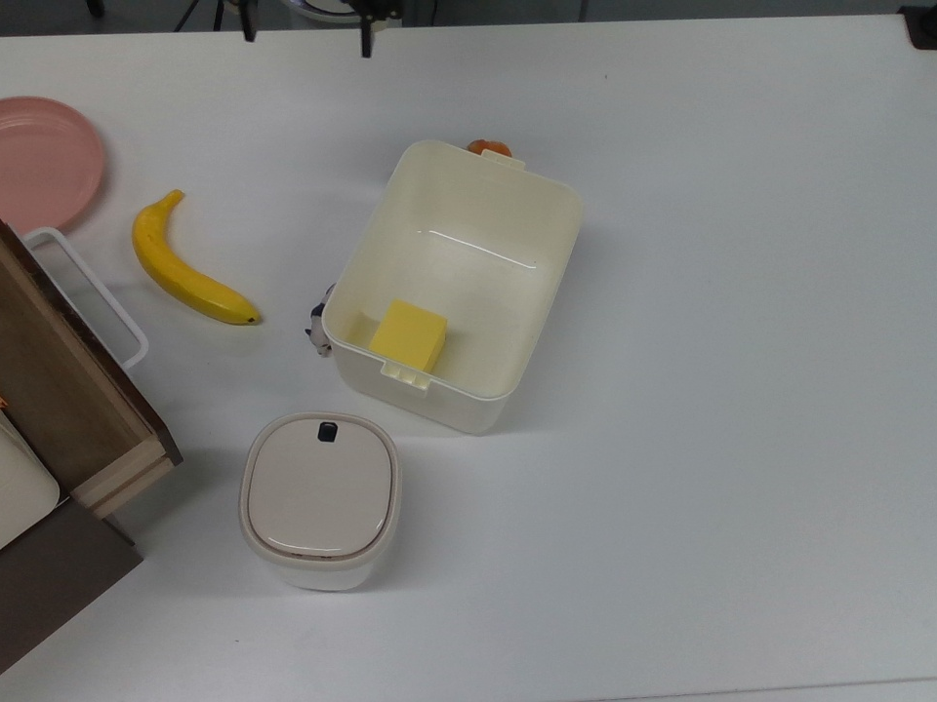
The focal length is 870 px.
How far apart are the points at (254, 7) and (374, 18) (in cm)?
10.1
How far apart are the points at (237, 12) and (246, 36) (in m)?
0.021
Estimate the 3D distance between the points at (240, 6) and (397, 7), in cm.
12.0
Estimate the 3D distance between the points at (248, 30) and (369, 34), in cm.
9.5
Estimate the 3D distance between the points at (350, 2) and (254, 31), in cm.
9.7
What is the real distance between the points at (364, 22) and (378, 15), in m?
0.012
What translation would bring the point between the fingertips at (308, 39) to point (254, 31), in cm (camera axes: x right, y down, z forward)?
-4.2, -0.4, -0.5
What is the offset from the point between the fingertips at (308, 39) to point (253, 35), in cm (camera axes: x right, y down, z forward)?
-4.2, -0.1, -0.7
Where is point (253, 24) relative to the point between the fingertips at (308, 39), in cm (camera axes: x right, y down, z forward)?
-4.2, -0.7, -1.1
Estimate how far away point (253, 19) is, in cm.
67.0
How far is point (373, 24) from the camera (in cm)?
65.2
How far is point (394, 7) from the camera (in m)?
0.627
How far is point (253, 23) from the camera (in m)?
0.672
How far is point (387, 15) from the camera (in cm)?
63.4
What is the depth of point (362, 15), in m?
0.637
